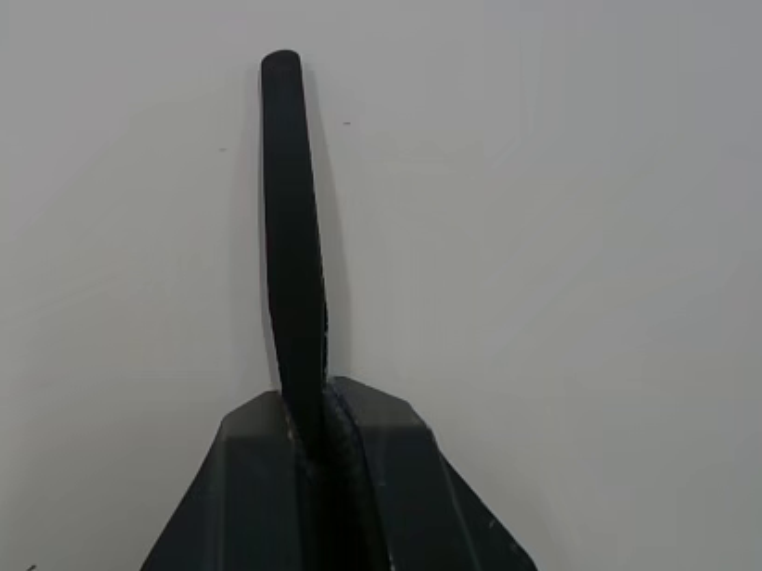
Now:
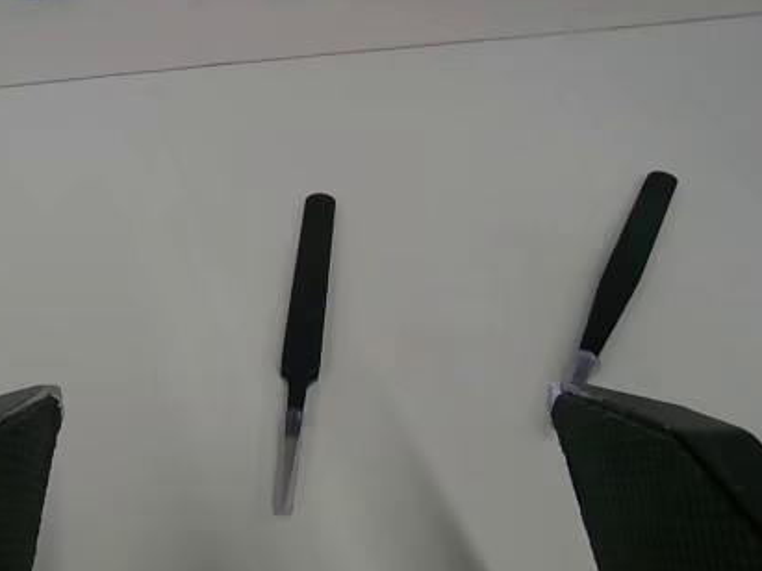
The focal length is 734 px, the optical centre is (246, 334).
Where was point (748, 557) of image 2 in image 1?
on the gripper
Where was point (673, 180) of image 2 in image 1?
out of view
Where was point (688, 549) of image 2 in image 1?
on the gripper
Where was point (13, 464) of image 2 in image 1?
on the gripper
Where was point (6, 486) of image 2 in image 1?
on the gripper
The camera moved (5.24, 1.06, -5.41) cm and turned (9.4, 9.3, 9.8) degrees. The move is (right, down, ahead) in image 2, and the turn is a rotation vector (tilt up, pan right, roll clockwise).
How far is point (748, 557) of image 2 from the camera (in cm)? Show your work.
Same point in image 1: it moves with the camera, so can't triangulate
Estimated depth ≈ 6.3 cm
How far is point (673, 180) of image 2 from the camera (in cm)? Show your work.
Same point in image 1: out of view, so can't triangulate
Estimated depth ≈ 21.7 cm
